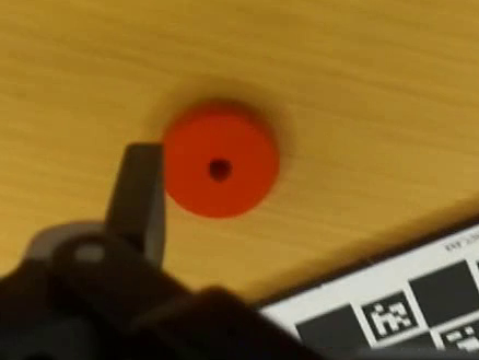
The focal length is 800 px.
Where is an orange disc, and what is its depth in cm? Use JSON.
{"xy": [220, 143], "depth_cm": 24.0}
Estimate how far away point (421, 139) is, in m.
0.251
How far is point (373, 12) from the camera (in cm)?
23.7
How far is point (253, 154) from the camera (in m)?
0.241
